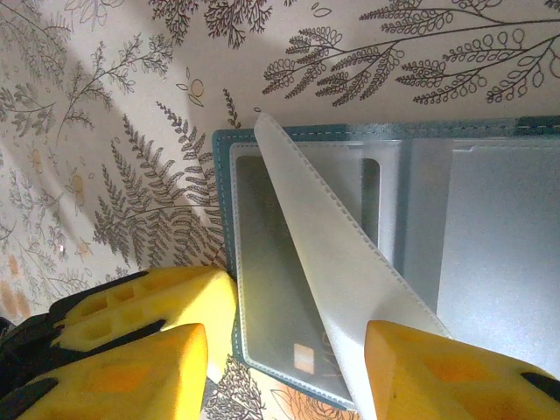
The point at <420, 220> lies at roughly 10.3 cm from the camera.
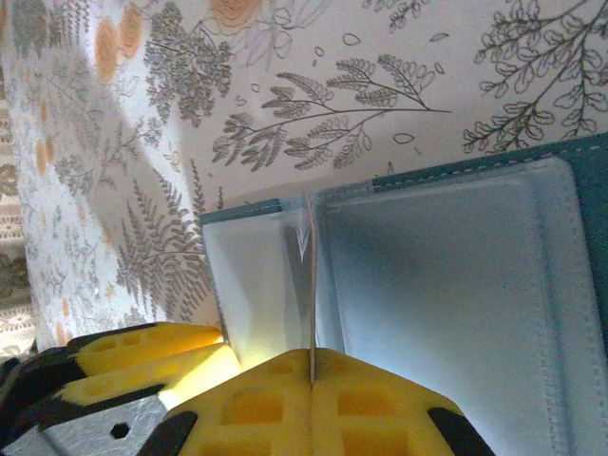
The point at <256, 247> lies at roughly 15.0 cm from the camera.
